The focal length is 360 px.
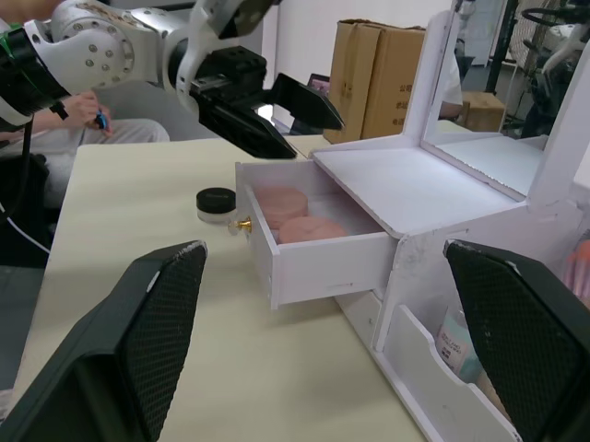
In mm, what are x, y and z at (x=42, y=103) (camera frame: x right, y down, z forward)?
(-209, -91, 292)

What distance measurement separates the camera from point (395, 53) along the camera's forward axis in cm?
60.7

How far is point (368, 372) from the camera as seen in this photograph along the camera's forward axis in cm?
28.3

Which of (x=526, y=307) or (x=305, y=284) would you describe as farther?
(x=305, y=284)

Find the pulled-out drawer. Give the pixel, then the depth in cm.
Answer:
[313,248], 24.1 cm

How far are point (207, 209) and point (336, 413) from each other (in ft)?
0.927

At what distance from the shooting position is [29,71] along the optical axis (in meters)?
0.272

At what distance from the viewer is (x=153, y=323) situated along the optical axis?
6.8 cm

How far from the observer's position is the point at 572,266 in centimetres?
26.1

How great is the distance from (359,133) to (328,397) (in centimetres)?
51.0

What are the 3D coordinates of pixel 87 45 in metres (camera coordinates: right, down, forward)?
(-0.161, -0.129, 0.271)

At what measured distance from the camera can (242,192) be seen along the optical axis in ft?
1.029

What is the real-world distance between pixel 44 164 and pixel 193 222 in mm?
710

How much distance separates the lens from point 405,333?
25.6 centimetres

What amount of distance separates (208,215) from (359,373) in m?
0.264

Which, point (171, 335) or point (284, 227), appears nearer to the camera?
point (171, 335)

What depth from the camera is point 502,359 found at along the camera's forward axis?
7.7cm

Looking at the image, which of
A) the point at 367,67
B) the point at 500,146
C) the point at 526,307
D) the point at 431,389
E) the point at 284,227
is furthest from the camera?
the point at 367,67
